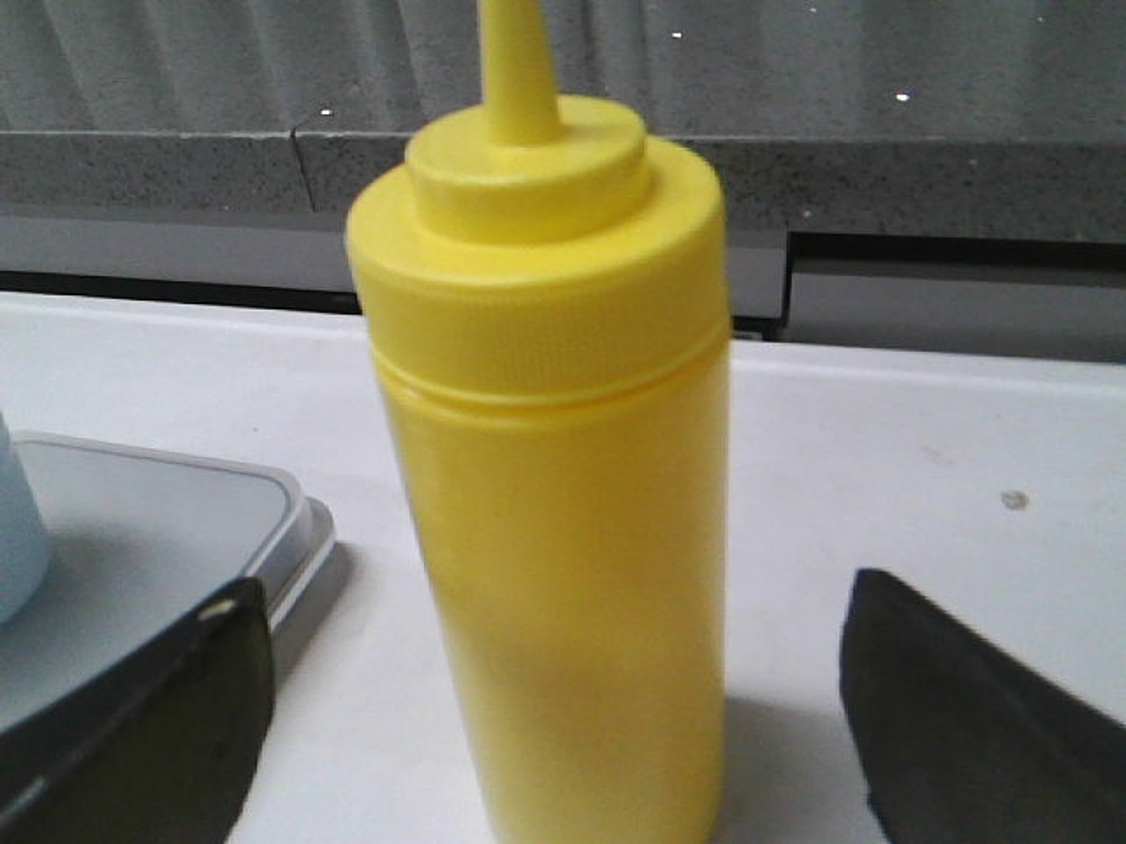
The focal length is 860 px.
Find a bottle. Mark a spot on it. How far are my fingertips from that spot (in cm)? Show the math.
Where the fingertips would meet: pixel (574, 636), depth ≈ 11.7 cm
Bottle: pixel (537, 259), depth ≈ 11.7 cm
Ahead = object depth − fingertip depth = 11.7 − 11.7 = 0.0 cm
Right of the fingertips ≈ -0.5 cm
Down from the fingertips ≈ -5.1 cm
Distance = √(ahead² + right² + down²) = √(0.0² + (-0.5)² + (-5.1)²) = 5.1 cm
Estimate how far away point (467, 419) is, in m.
0.126
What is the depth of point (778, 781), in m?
0.223
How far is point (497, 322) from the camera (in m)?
0.116
